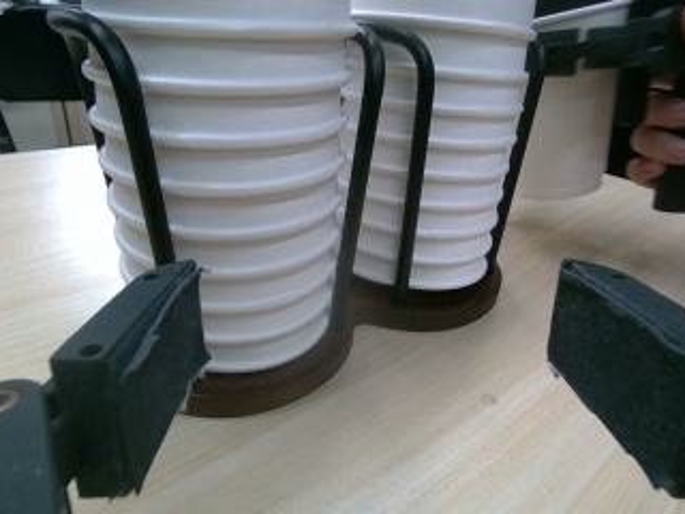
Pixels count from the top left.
### Looking at this photo, is the spot at pixel (x=585, y=450) farther from the camera than the single cup near (x=568, y=118)? Answer in JSON.
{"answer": false}

### Looking at this photo, is the spot at pixel (x=88, y=425) farther from the camera than the spot at pixel (x=358, y=187)? Answer in JSON.
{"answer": false}

### Looking at this photo, is the spot at pixel (x=11, y=80) farther from the camera than the spot at pixel (x=416, y=131)? Answer in JSON.
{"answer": true}

### How distant is the spot at pixel (x=146, y=268) from the single cup near (x=568, y=118) in centimetres? Answer in JSON.
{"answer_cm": 24.9}

### Let me know the depth of the spot at pixel (x=198, y=210). (in centimetres) Answer in JSON.
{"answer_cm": 14.0}

### The spot at pixel (x=198, y=210) to the spot at pixel (x=88, y=425), how far in centimetres? Answer in JSON.
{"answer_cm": 8.6}

### camera to the spot at pixel (x=146, y=268) distance pls
(in centimetres) Answer in JSON.
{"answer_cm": 15.9}

### Estimate the true distance between the spot at pixel (x=416, y=131) and the spot at pixel (x=585, y=450). (in centimetres) Answer in JSON.
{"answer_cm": 13.4}

